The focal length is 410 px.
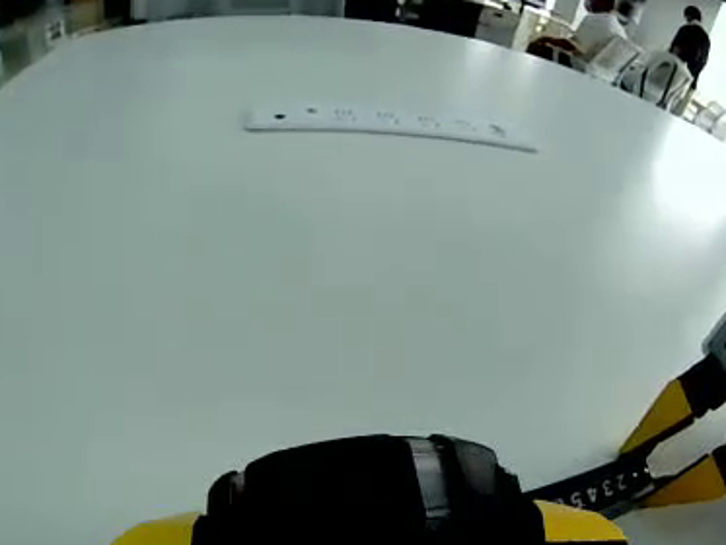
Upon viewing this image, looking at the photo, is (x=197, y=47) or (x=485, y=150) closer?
(x=485, y=150)

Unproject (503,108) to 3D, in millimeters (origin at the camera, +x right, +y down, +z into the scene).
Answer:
(172, -210, 469)

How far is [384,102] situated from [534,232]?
0.218 meters

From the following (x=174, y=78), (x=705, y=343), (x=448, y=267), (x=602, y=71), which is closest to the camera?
(x=705, y=343)

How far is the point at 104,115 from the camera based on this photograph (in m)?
0.330

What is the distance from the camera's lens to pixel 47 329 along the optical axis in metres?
0.167

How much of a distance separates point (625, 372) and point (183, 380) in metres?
0.235

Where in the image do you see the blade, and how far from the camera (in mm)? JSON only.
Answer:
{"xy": [590, 493], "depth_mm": 141}

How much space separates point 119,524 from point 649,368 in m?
0.288

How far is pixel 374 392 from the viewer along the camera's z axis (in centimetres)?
17.4

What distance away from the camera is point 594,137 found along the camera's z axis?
484mm

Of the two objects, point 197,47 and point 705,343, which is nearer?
point 705,343

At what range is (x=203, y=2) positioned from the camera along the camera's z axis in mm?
775

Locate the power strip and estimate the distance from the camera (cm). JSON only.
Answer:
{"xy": [390, 123], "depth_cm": 36.7}

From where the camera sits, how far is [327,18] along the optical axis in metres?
0.713

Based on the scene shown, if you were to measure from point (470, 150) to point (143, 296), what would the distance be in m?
0.292

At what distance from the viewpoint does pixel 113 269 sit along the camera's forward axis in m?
0.200

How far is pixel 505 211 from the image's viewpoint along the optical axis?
11.51 inches

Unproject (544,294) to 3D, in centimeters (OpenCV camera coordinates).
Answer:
(11.0, 1.2, 23.5)
